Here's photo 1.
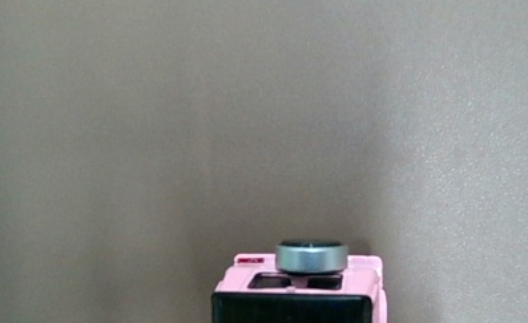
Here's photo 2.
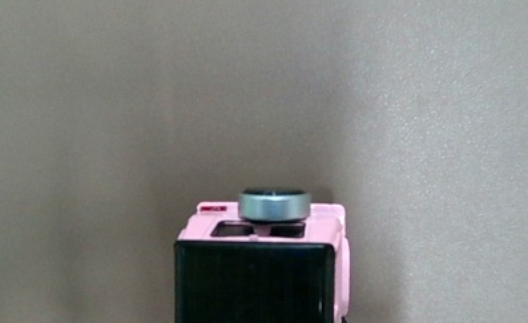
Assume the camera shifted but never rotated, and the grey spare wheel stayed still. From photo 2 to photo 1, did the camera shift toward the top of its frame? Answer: yes
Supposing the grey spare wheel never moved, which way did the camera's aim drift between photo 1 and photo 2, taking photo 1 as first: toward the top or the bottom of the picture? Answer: the bottom
